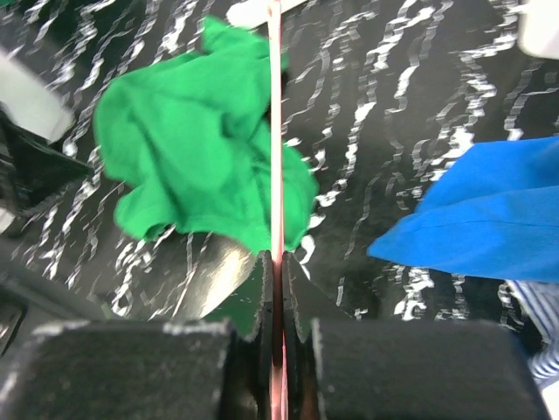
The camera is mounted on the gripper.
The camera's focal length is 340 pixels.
The distance from the camera to the surface at (131, 268) is 18 inches.
The distance from the camera to the surface at (120, 59) is 21 inches.
The distance from the camera to the surface at (113, 12) is 22 inches.
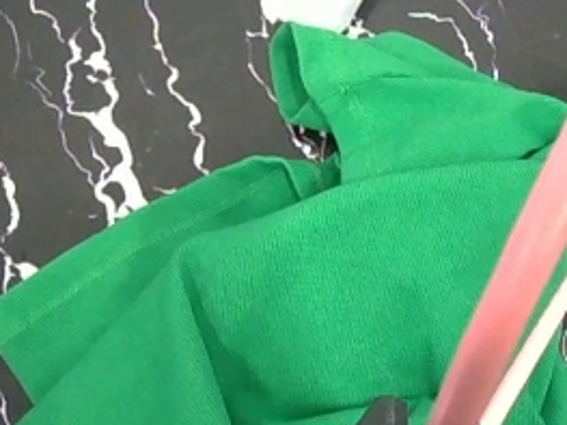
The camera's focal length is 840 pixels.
The distance from the camera to the surface at (324, 91) is 14 inches.
The distance from the camera to the surface at (509, 67) is 15 inches.
The distance from the camera to the surface at (128, 70) is 17 inches.
